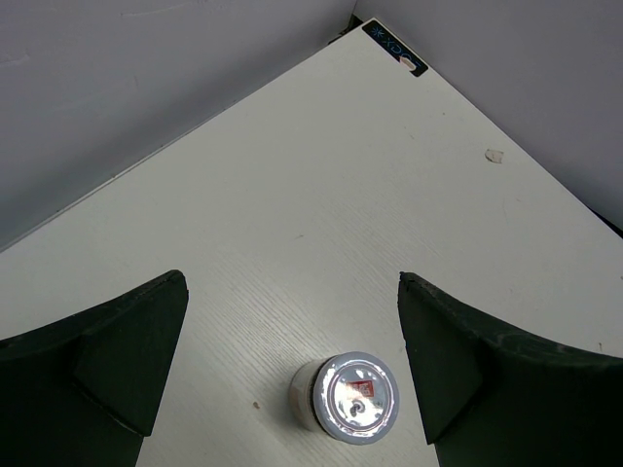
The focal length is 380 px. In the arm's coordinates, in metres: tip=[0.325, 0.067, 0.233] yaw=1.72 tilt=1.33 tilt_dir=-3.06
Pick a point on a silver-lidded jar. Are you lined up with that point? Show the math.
Silver-lidded jar: at (345, 396)
Spot straight below the gripper: (228, 354)
Offset right in the picture ≈ 0.072 m
Offset up in the picture ≈ -0.037 m
Picture right, in the arm's axes = (cos(yaw), sin(yaw)) = (cos(1.72), sin(1.72)) = (-0.149, 0.989)
Picture up, in the arm's axes = (-sin(yaw), cos(yaw)) = (-0.989, -0.149)
Move = offset right × picture right + offset up × picture up = 0.072 × (-0.149, 0.989) + (-0.037) × (-0.989, -0.149) = (0.026, 0.077) m
New position = tip + move = (0.325, 0.067) + (0.026, 0.077) = (0.351, 0.144) m
Length of the move = √(0.026² + 0.077²) = 0.081 m
Lined up (within 0.02 m)? 0.081 ≥ 0.02, so no
